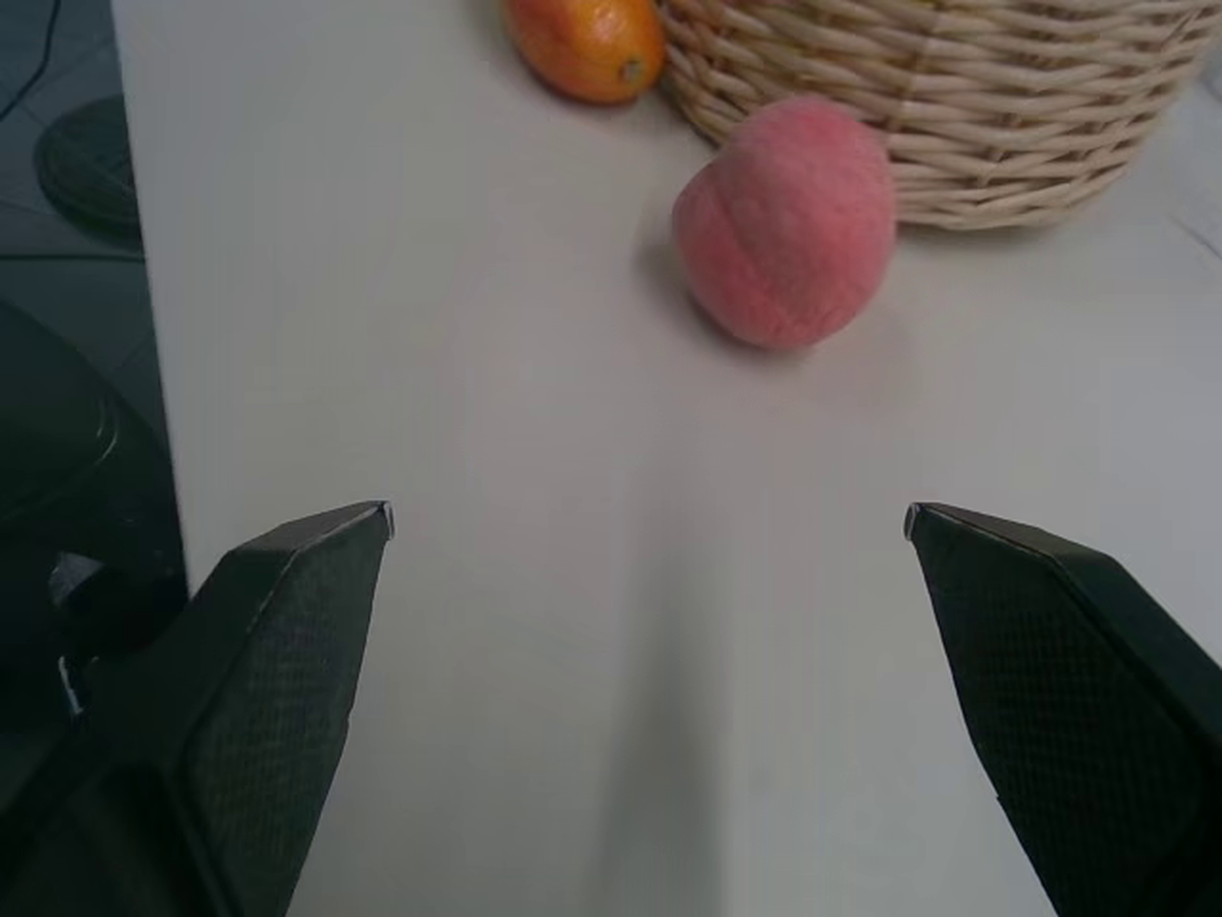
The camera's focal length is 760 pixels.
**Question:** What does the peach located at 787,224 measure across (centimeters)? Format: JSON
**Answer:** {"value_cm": 6.2}

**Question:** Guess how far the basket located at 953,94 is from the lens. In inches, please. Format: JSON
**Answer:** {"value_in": 8.8}

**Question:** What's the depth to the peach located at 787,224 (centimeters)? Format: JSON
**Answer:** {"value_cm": 19.2}

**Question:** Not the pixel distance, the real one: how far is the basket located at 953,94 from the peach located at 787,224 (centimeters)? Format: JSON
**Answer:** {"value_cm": 8.1}

